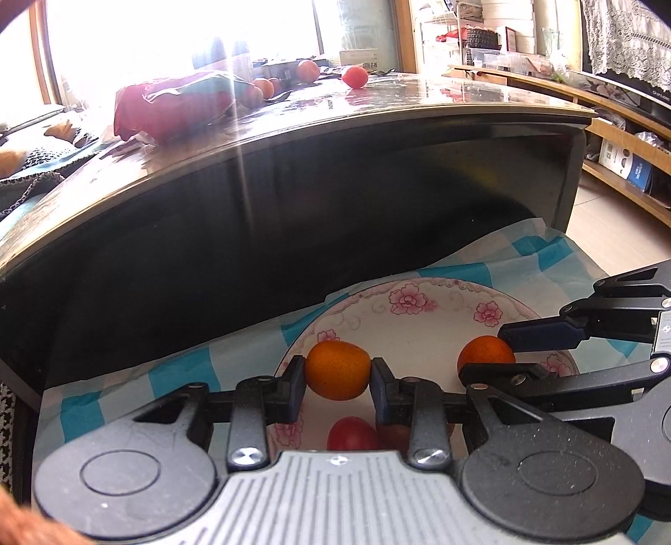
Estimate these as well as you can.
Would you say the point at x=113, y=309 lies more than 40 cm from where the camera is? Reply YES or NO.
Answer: NO
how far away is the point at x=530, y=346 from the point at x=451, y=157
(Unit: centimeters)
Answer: 13.2 cm
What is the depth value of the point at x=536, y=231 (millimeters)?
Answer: 264 mm
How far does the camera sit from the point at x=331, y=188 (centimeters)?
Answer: 17.5 cm
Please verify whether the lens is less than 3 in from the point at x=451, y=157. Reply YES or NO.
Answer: NO
